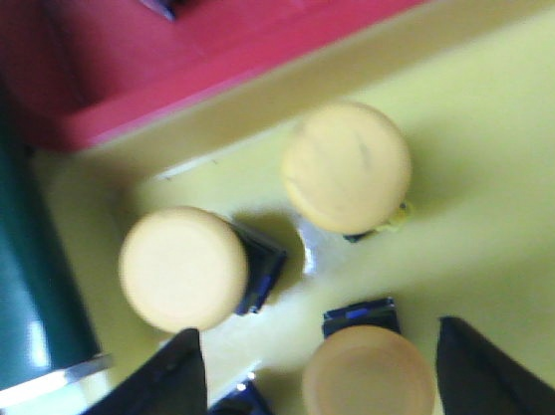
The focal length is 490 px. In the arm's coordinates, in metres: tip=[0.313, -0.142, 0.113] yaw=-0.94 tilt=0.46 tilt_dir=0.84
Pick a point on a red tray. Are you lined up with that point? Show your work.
Red tray: pixel (94, 69)
Where the gripper would land: (337, 345)
Gap right in the picture ≈ -0.114 m
Gap up in the picture ≈ 0.118 m
Picture right, in the arm's axes = (cos(yaw), sin(yaw)) = (cos(-0.94), sin(-0.94)) = (0.590, -0.808)
Picture up, in the arm's axes = (-sin(yaw), cos(yaw)) = (0.808, 0.590)
Move = gap right · picture right + gap up · picture up = -0.114 · (0.590, -0.808) + 0.118 · (0.808, 0.590) = (0.028, 0.162) m
Goal = tip + move = (0.313, -0.142) + (0.028, 0.162) = (0.341, 0.020) m
Distance to move = √(0.028² + 0.162²) = 0.164 m
Lined up (within 0.02 m)? 0.164 ≥ 0.02, so no
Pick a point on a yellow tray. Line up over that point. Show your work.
Yellow tray: pixel (510, 95)
Where the gripper would land: (337, 345)
Gap right in the picture ≈ 0.071 m
Gap up in the picture ≈ 0.094 m
Picture right, in the arm's axes = (cos(yaw), sin(yaw)) = (cos(-0.94), sin(-0.94)) = (0.590, -0.808)
Picture up, in the arm's axes = (-sin(yaw), cos(yaw)) = (0.808, 0.590)
Move = gap right · picture right + gap up · picture up = 0.071 · (0.590, -0.808) + 0.094 · (0.808, 0.590) = (0.118, -0.002) m
Goal = tip + move = (0.313, -0.142) + (0.118, -0.002) = (0.431, -0.144) m
Distance to move = √(0.118² + (-0.002)²) = 0.118 m
Lined up already (within 0.02 m)? 0.118 ≥ 0.02, so no
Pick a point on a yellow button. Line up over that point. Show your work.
Yellow button: pixel (182, 258)
Where the gripper would land: (337, 345)
Gap right in the picture ≈ -0.045 m
Gap up in the picture ≈ 0.027 m
Picture right, in the arm's axes = (cos(yaw), sin(yaw)) = (cos(-0.94), sin(-0.94)) = (0.590, -0.808)
Picture up, in the arm's axes = (-sin(yaw), cos(yaw)) = (0.808, 0.590)
Move = gap right · picture right + gap up · picture up = -0.045 · (0.590, -0.808) + 0.027 · (0.808, 0.590) = (-0.005, 0.052) m
Goal = tip + move = (0.313, -0.142) + (-0.005, 0.052) = (0.308, -0.090) m
Distance to move = √((-0.005)² + 0.052²) = 0.052 m
Lined up already (within 0.02 m)? 0.052 ≥ 0.02, so no
